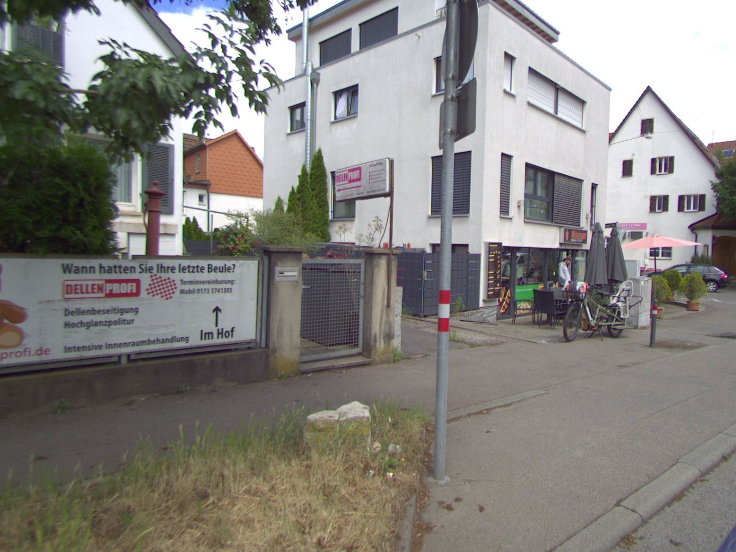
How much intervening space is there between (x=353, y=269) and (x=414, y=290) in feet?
13.9

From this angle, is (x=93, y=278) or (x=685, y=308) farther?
(x=685, y=308)

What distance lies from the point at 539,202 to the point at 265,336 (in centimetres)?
1240

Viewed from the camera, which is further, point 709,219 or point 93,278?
point 709,219

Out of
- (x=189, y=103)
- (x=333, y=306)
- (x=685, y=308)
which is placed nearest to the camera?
(x=189, y=103)

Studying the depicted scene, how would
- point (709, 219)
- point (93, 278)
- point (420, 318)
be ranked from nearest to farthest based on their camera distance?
point (93, 278) < point (420, 318) < point (709, 219)

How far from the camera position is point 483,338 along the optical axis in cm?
894

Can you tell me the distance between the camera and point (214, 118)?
6.33 feet

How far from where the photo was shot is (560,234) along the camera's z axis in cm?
1567

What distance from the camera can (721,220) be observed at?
28069 millimetres

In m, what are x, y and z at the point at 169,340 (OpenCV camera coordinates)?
(-2.03, 0.63, 5.00)

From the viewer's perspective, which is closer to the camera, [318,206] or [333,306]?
[333,306]

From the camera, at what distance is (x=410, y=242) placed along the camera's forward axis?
1386cm

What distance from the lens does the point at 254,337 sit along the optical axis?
5.54m

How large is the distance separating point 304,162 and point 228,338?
11562 mm

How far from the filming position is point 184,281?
16.4ft

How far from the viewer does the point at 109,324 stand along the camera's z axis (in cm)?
468

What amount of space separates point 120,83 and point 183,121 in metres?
0.73

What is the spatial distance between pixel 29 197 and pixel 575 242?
16012 mm

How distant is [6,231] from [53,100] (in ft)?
10.4

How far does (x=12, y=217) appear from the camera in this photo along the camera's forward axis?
4.15 metres

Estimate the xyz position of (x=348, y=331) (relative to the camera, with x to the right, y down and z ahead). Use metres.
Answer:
(-0.27, 0.75, 6.74)

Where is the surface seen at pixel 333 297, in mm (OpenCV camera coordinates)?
(-490, 299, 7040)
